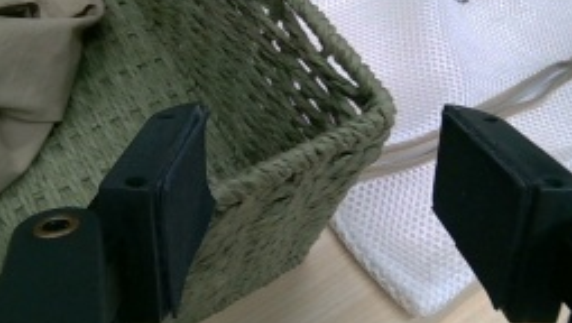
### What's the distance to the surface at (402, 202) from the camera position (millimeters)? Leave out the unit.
249

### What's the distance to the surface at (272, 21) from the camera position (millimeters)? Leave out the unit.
168

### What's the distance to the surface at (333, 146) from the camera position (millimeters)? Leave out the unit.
127

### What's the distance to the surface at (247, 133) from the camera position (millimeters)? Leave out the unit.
229

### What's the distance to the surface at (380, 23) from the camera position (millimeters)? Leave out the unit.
311

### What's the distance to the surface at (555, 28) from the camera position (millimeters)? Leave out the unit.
338

